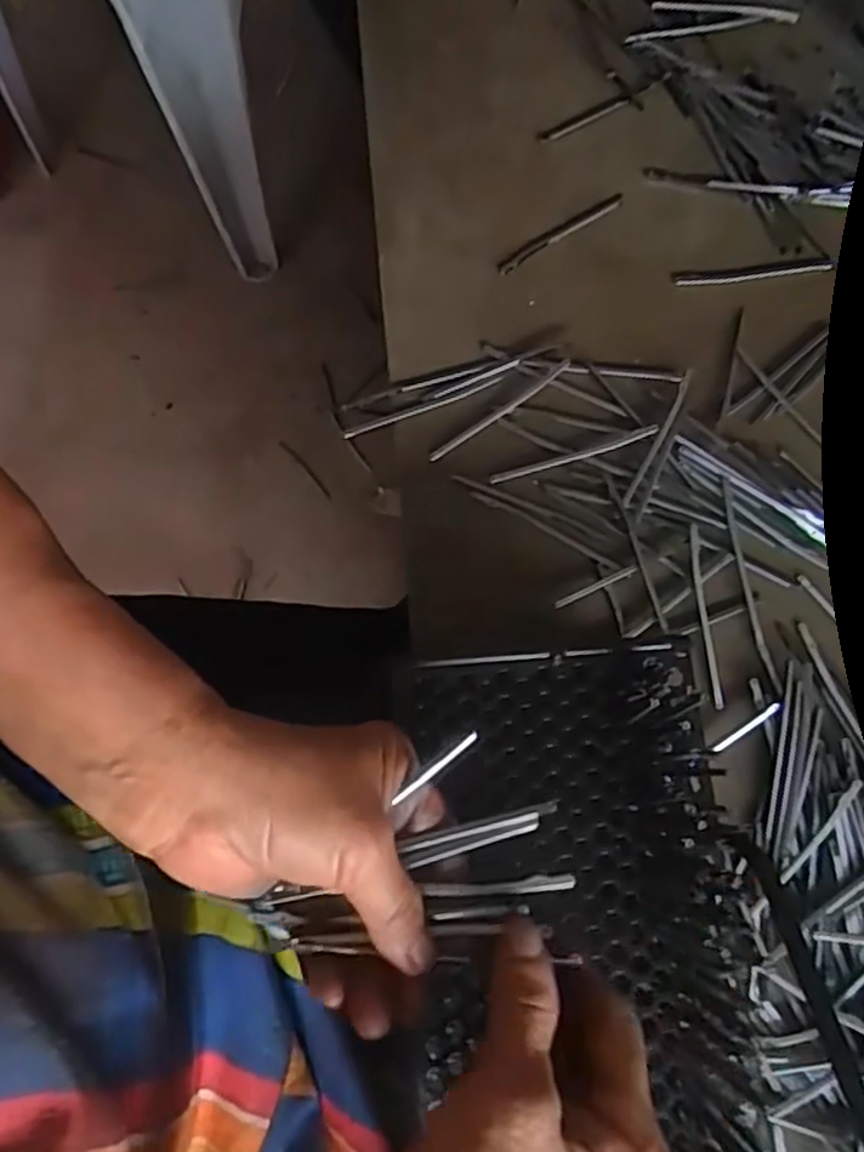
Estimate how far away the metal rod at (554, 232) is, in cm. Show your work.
Edge pixels: (497, 270), (622, 195)
Actual size ≈ 9.8 cm
Apparent size = √((622 - 497)² + (270 - 195)²) = 146 px
Focal length ≈ 790 px
Depth = focal length × actual size / apparent size = 790 × 9.8 / 146 = 53.0 cm
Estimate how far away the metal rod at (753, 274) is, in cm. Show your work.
Edge pixels: (671, 282), (836, 264)
Actual size ≈ 11.2 cm
Apparent size = √((836 - 671)² + (282 - 264)²) = 166 px
Depth = focal length × actual size / apparent size = 790 × 11.2 / 166 = 53.3 cm
